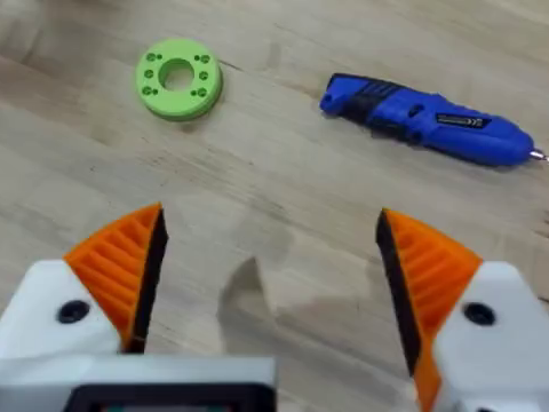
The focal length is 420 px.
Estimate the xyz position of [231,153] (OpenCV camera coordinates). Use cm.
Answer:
(-4.5, -5.4, 43.5)

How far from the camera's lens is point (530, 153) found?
39.8 centimetres

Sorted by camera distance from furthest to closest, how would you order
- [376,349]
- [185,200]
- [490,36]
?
1. [490,36]
2. [185,200]
3. [376,349]

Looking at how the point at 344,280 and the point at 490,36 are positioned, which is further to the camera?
the point at 490,36

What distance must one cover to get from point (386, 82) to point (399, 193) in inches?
4.39

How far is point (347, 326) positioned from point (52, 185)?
1.083 ft

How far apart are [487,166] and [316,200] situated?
17.8cm

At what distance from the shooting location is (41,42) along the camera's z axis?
0.463 meters

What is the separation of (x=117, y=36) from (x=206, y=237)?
252 mm

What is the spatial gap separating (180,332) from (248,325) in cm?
6.6

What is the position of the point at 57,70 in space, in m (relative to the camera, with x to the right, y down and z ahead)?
(-0.240, -0.150, 0.456)

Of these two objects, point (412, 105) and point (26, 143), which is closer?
point (412, 105)

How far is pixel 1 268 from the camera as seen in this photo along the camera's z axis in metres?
0.414

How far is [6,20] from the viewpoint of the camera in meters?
0.470

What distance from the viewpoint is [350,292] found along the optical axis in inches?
15.96

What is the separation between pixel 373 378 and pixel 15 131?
443 mm

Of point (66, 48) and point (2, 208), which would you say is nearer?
point (2, 208)

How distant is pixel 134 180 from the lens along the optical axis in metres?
0.430

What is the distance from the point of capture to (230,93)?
44.8 centimetres

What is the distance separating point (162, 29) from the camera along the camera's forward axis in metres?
0.465

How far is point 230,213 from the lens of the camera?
1.385 ft

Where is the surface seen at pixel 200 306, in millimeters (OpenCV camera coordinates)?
(-71, 97, 405)

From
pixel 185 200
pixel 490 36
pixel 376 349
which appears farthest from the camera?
pixel 490 36
